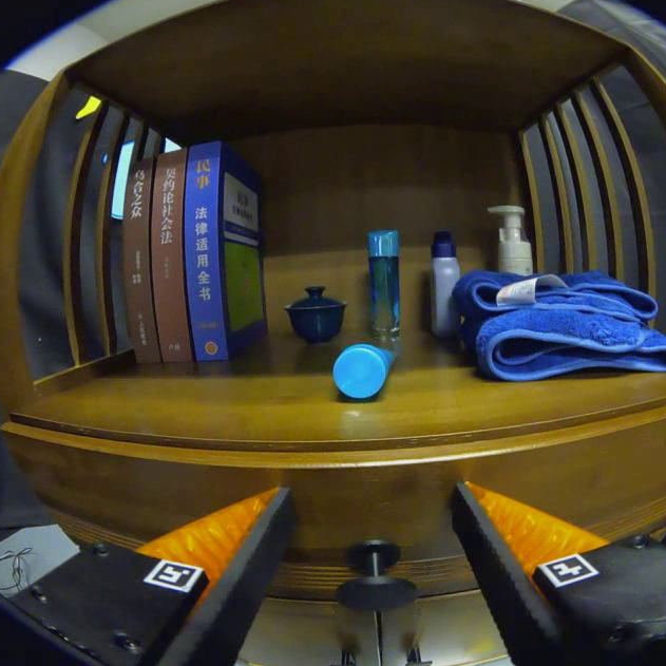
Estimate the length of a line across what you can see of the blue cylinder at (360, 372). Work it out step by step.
Physical span ≈ 3.2 cm
Edge pixels: (333, 363), (386, 381)
Span in pixels = √((386 − 333)² + (381 − 363)²) = 56 px
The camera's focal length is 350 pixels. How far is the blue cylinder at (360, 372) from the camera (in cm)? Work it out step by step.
Depth = focal length × physical span / span in pixels = 350 × 3.2 / 56 = 20.0 cm
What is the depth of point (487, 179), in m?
0.457
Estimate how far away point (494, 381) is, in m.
0.220
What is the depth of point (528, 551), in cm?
8.0
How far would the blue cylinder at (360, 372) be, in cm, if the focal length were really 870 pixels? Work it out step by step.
Depth = focal length × physical span / span in pixels = 870 × 3.2 / 56 = 49.7 cm
